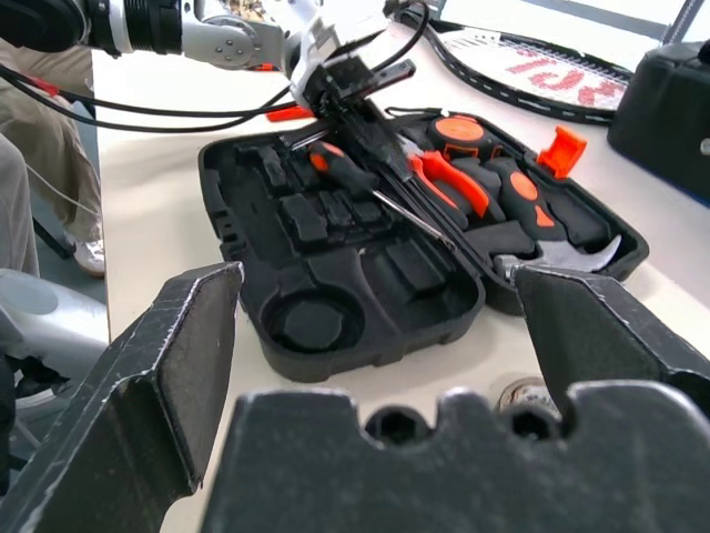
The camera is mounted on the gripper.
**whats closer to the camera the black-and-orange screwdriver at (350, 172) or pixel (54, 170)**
the black-and-orange screwdriver at (350, 172)

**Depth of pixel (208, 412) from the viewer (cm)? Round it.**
7 centimeters

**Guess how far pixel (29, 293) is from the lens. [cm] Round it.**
41 centimeters

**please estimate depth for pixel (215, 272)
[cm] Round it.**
9 centimeters

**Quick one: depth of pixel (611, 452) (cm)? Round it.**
4 centimeters

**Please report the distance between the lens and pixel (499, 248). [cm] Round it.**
30 centimeters

